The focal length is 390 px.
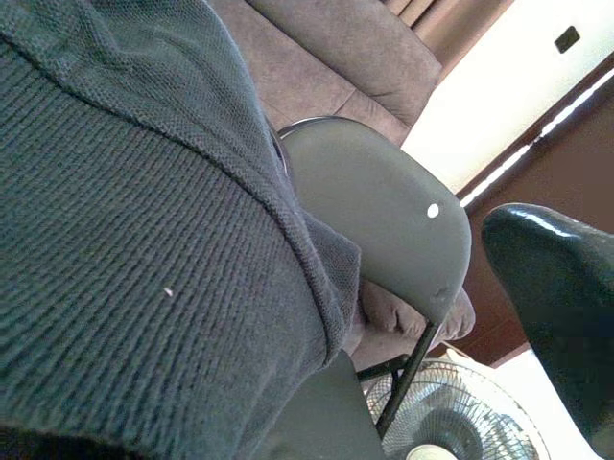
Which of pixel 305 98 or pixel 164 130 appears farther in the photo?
pixel 305 98

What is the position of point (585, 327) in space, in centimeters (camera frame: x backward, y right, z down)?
(-6.7, 4.8, 1.8)

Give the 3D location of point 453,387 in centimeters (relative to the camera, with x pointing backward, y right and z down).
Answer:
(-75.0, 28.3, 31.9)

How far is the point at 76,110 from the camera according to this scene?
64 mm

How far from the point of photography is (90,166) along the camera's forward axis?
0.06 meters

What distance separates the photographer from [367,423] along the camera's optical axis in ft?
2.09

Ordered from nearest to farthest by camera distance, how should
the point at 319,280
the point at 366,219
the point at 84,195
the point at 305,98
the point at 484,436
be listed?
1. the point at 84,195
2. the point at 319,280
3. the point at 366,219
4. the point at 484,436
5. the point at 305,98

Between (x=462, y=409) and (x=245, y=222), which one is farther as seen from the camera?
(x=462, y=409)

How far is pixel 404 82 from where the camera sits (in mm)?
1064

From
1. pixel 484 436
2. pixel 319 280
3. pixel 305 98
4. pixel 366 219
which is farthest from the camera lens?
pixel 305 98

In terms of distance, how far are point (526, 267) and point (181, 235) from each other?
0.07m

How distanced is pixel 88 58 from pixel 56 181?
0.03 m

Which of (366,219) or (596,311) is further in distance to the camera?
(366,219)

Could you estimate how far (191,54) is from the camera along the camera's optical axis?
9.1 centimetres

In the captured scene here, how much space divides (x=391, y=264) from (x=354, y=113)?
0.57 meters

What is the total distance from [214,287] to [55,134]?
0.04 meters

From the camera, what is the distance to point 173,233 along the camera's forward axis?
6.2 cm

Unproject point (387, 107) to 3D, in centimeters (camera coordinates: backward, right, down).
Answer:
(-107.1, 21.9, -31.9)

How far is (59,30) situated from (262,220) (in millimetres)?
50

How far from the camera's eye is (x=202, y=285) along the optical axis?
61 mm

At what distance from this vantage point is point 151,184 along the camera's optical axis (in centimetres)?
6.4

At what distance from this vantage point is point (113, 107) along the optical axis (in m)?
0.07

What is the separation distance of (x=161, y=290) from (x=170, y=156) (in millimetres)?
24
